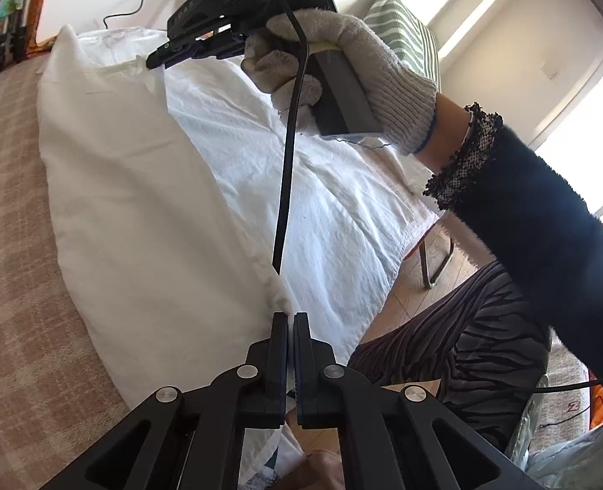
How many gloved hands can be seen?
There is one gloved hand in view.

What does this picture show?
A person wearing a knitted glove holds a black gripper device near white fabric spread over a brown checked surface, with another black gripper's jaws in the foreground.

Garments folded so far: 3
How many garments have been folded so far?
3 garments have been folded so far.

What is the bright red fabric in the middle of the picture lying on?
The fabric is white, not red; it lies on a brown checked surface.

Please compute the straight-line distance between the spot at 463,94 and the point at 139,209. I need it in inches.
Straight line: 56.6in.

